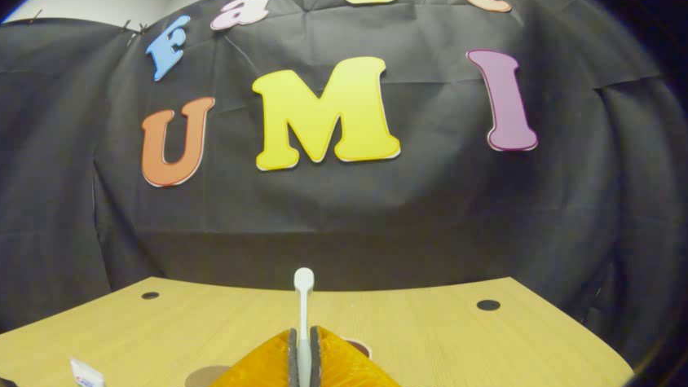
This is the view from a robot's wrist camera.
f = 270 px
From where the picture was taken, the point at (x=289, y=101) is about 645 mm away.
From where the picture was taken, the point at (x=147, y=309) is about 437 mm away.
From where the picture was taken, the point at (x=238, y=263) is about 634 mm away.
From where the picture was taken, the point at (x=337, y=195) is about 607 mm away.
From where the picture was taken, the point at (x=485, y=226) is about 560 mm away.
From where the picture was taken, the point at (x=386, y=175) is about 593 mm away.
